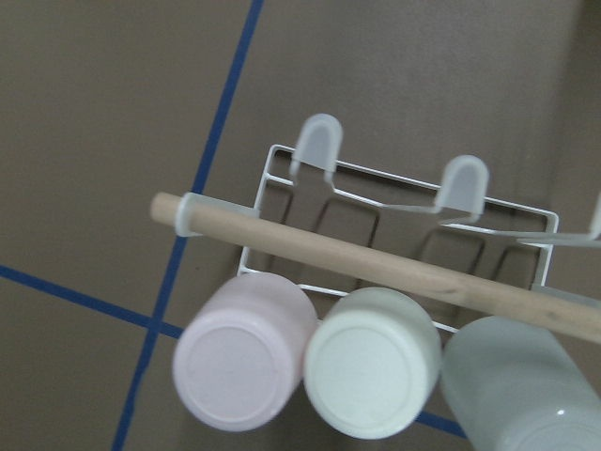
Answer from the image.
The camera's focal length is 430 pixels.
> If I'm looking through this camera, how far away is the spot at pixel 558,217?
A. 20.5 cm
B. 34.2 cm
B
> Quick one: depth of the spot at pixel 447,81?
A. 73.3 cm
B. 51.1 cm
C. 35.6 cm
C
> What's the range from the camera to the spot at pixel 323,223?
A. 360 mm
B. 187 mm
A
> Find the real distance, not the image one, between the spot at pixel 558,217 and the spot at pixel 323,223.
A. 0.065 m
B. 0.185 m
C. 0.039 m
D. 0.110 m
B
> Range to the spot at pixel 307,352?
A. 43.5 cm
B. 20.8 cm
B
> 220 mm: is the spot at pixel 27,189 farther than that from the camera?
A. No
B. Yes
B
